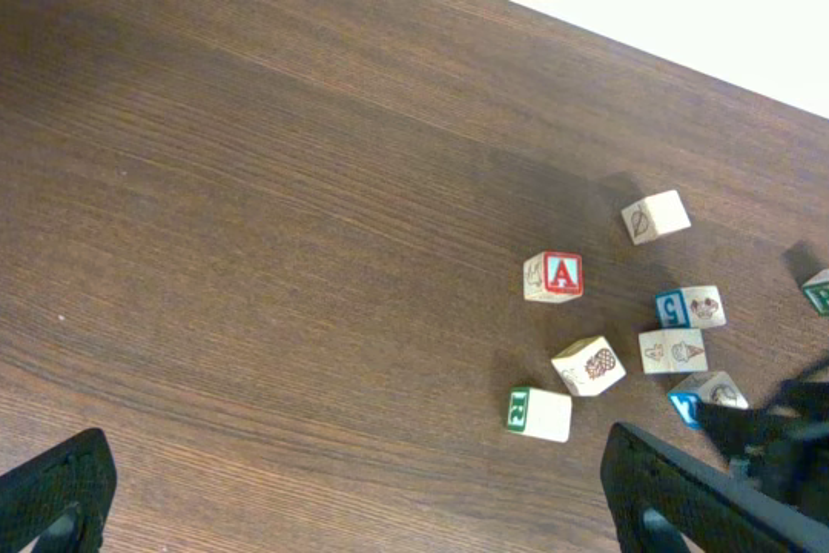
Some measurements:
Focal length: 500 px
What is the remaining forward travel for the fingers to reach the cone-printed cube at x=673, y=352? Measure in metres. 0.225m.
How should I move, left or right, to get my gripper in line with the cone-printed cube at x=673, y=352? Right.
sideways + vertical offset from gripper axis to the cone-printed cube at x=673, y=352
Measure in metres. Right: 0.223m, down: 0.132m.
